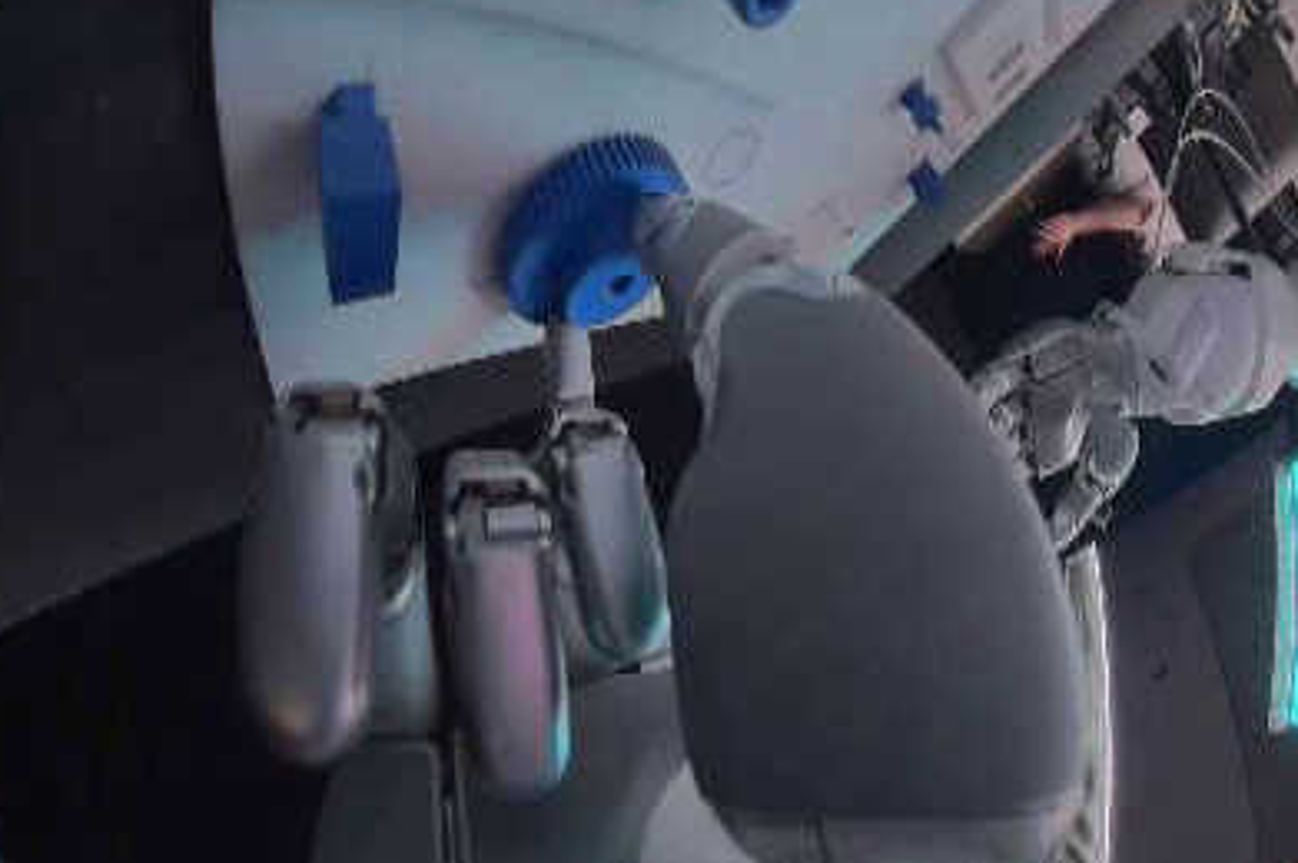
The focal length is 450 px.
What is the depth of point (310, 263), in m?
0.08
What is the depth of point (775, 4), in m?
0.07
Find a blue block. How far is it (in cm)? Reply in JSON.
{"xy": [360, 187], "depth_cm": 5.6}
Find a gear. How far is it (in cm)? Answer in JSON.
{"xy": [585, 230], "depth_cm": 12.6}
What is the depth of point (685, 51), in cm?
9.7
